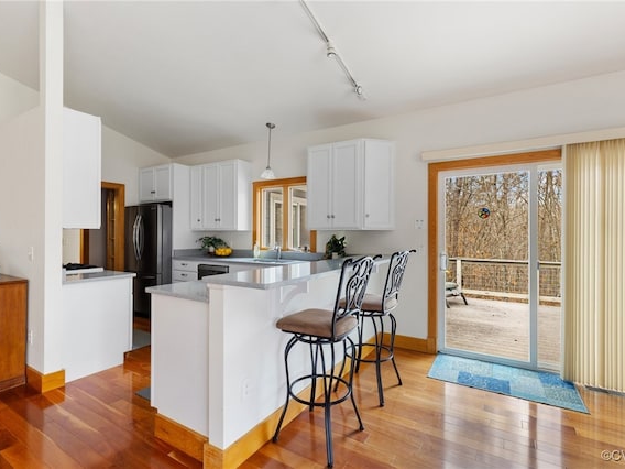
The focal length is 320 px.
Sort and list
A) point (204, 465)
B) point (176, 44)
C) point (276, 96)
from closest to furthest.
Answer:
1. point (204, 465)
2. point (176, 44)
3. point (276, 96)

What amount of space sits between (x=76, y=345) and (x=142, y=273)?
2.06 meters

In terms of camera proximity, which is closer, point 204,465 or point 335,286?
point 204,465

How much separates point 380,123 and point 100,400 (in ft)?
12.3

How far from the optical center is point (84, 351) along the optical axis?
288 cm

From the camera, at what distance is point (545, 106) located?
2.90 m

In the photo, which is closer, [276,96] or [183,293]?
[183,293]

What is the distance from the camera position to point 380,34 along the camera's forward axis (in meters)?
2.52

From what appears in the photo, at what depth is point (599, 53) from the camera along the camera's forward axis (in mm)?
2463

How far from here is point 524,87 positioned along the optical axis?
2.95 m

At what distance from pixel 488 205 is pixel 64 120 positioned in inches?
162

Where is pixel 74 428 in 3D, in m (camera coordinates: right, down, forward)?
(-1.55, 1.26, 2.10)

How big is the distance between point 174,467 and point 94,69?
392 cm

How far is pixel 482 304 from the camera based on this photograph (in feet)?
10.9

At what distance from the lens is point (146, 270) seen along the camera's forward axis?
4.76 meters

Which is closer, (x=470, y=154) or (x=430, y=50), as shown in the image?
(x=430, y=50)

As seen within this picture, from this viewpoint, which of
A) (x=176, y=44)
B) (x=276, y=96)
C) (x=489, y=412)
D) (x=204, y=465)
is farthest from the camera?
(x=276, y=96)

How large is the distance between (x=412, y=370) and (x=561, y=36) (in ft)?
9.82

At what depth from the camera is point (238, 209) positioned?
15.2ft

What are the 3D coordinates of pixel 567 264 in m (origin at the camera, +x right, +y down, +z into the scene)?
(2.27, 0.27, 2.79)

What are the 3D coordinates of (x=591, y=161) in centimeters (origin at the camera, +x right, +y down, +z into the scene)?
(239, -63, 268)

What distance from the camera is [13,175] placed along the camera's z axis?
9.66 ft

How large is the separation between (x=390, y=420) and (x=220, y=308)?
147 cm
